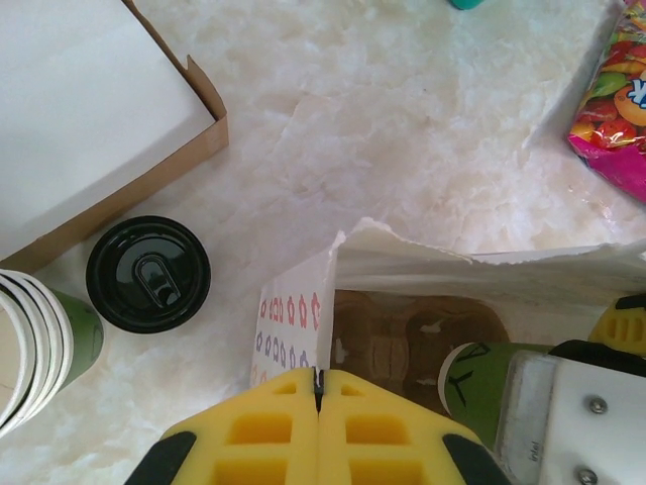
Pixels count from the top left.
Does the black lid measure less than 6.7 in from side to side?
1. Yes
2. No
1

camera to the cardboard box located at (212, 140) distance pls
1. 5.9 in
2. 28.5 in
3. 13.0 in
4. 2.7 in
3

